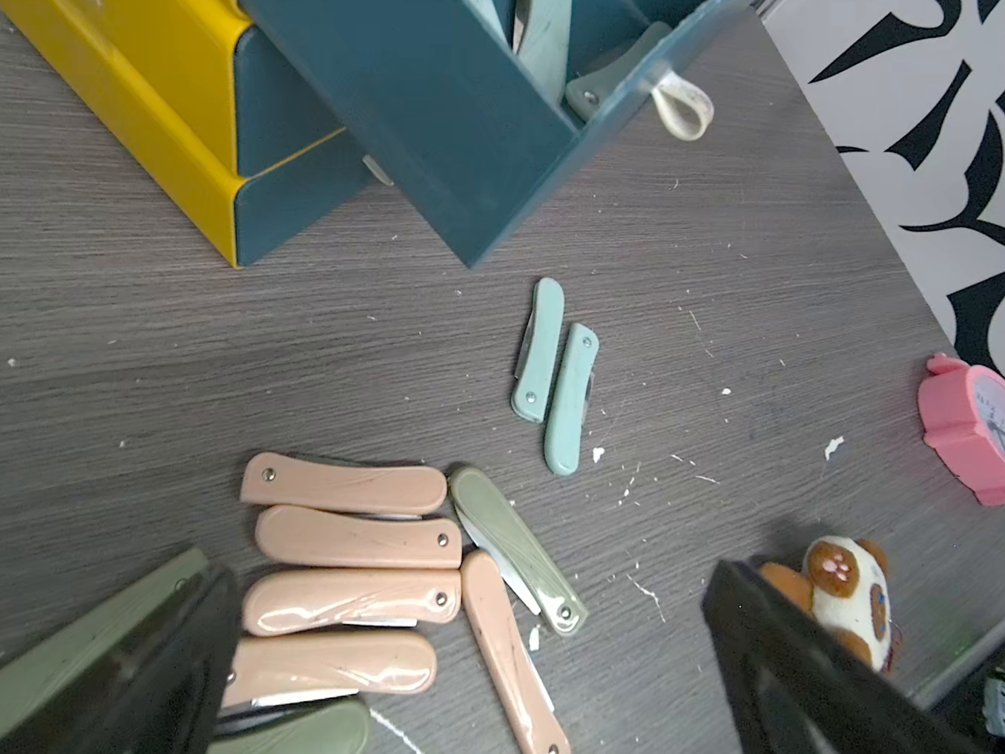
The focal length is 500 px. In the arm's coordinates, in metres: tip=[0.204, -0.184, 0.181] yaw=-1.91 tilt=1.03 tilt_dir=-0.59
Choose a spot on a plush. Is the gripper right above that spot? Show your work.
Plush: at (839, 586)
Spot straight below the gripper: (329, 604)
Error right in the image: about 0.303 m
Error up in the image: about 0.009 m
Image right, in the arm's axes = (cos(yaw), sin(yaw)) = (cos(-1.91), sin(-1.91)) = (-0.333, -0.943)
Image up, in the arm's axes = (-sin(yaw), cos(yaw)) = (0.943, -0.333)
Move = error right * image right + error up * image up = 0.303 * (-0.333, -0.943) + 0.009 * (0.943, -0.333) = (-0.092, -0.289) m
New position = tip + move = (0.204, -0.184) + (-0.092, -0.289) = (0.112, -0.473) m
Distance to move = sqrt((-0.092)^2 + (-0.289)^2) = 0.303 m
Lined up (within 0.02 m)? 0.303 >= 0.02, so no
